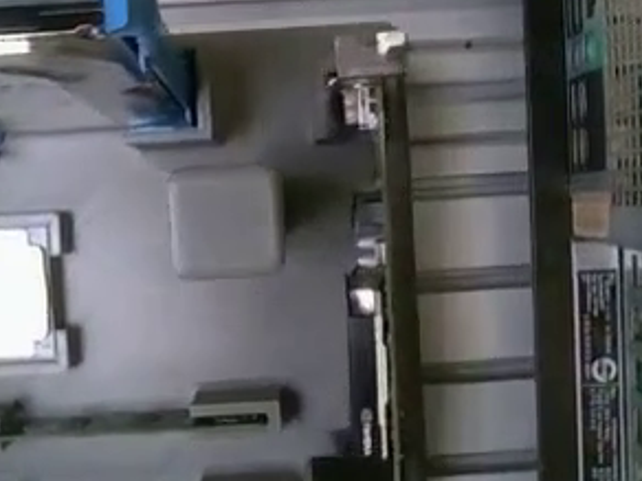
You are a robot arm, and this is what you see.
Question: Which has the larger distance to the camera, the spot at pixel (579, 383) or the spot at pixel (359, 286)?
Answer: the spot at pixel (579, 383)

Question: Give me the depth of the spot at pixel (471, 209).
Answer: 0.366m

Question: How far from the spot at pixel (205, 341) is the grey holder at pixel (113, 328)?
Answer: 0.039m

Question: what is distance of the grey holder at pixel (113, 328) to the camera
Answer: 0.356m

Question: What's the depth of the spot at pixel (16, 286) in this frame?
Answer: 0.341m

